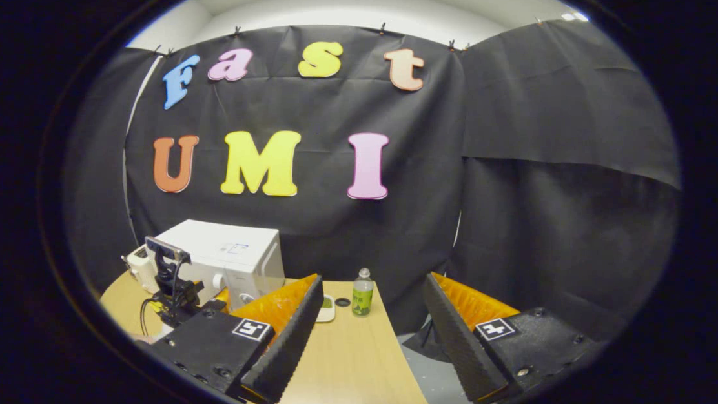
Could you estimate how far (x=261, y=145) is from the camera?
802 millimetres

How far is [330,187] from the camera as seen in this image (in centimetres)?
87.5

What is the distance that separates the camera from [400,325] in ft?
3.72

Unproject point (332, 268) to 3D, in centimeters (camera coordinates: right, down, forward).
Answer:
(-13.0, 36.3, 94.3)

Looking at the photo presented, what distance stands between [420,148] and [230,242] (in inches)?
34.61

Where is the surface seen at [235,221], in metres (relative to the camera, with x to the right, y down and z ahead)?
(-0.560, 0.104, 0.822)

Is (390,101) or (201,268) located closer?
(201,268)

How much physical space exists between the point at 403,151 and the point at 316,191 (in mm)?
427

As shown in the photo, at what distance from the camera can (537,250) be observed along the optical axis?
1.608 ft

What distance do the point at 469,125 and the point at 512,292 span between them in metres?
0.87

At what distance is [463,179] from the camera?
92.9 cm

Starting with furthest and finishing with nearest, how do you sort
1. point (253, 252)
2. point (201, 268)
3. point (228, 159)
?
point (228, 159) → point (253, 252) → point (201, 268)

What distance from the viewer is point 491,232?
735 mm

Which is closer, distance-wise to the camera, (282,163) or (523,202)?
(523,202)

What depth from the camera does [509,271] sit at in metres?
0.61

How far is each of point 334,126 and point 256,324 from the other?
34.75 inches

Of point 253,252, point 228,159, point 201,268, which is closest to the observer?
point 201,268

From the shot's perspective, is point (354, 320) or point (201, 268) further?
point (354, 320)

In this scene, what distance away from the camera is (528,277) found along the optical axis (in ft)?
1.68

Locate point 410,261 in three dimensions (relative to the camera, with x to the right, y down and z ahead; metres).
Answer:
(0.259, 0.347, 0.994)

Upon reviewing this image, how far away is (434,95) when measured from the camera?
32.12 inches

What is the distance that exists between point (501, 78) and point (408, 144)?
0.57m

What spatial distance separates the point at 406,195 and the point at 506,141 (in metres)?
0.52
